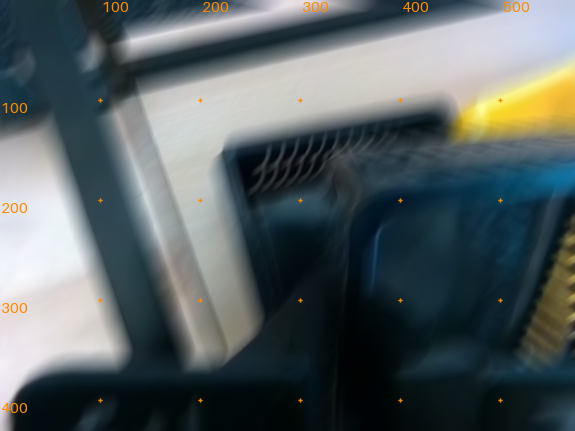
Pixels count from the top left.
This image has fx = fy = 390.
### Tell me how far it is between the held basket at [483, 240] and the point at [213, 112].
173 millimetres.

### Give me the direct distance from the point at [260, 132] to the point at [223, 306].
108 millimetres.

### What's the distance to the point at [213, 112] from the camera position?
241 millimetres.

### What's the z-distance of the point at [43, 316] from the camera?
228 millimetres.

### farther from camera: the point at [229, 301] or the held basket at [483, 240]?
The point at [229, 301].

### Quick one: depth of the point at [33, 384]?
36 millimetres.

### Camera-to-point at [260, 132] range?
242 millimetres.

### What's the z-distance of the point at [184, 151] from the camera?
232 millimetres.

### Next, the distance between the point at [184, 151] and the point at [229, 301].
93 millimetres.

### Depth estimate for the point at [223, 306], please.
227 millimetres.

